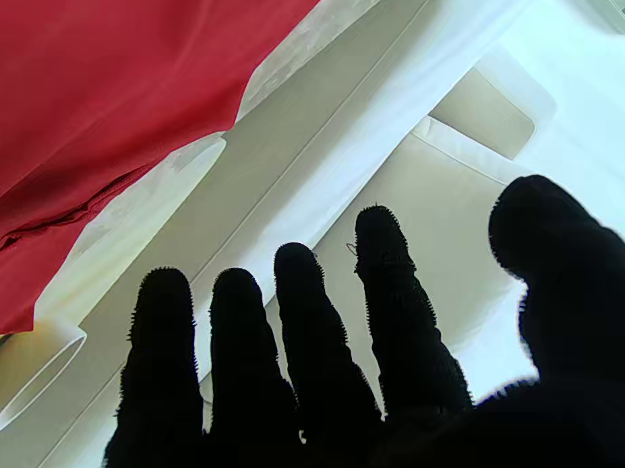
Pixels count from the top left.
**How far is point (30, 403) to point (541, 157)? Use meters.**
approximately 0.663 m

**From the camera's point of view, is point (601, 144) more than 0.3 m away?**
yes

**Could you estimate how far point (317, 129) is from the camera? Use meters.**
approximately 0.429 m

**What's the range from the camera to point (525, 129)? Use meters.**
approximately 0.486 m

